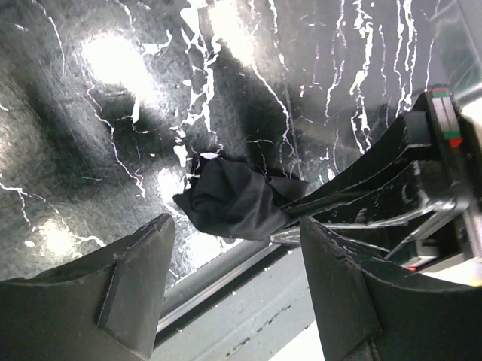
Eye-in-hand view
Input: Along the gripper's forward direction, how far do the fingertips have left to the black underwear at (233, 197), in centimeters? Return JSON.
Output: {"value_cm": 2.6}
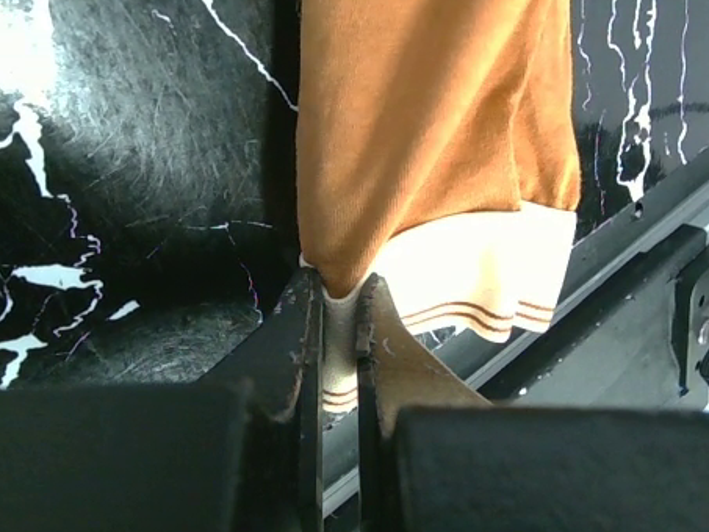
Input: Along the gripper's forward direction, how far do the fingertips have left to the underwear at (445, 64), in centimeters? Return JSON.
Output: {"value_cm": 2.6}
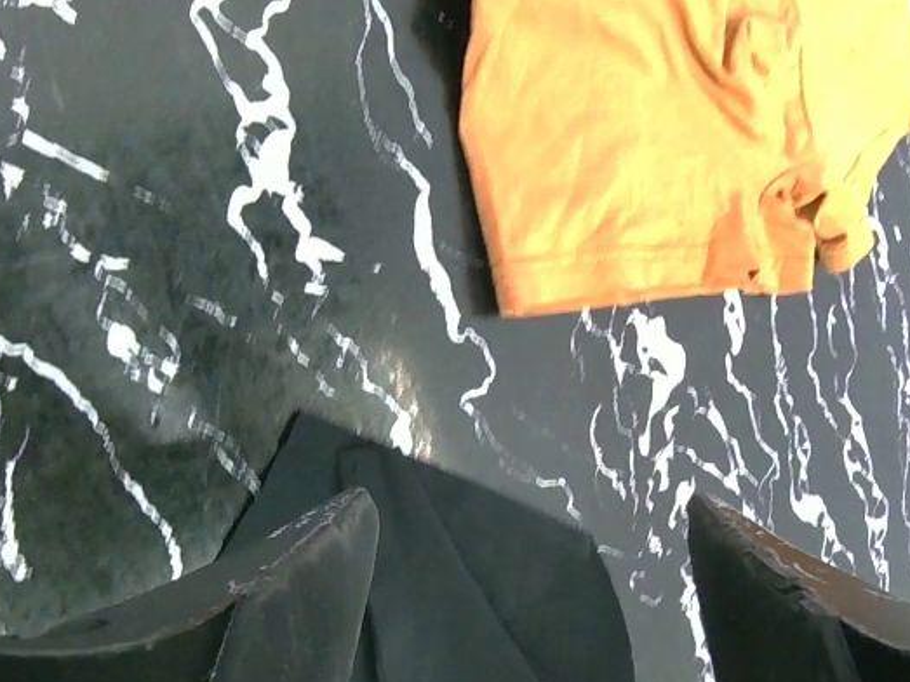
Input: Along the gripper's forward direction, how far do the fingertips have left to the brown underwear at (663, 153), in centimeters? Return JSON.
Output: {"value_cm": 17.6}
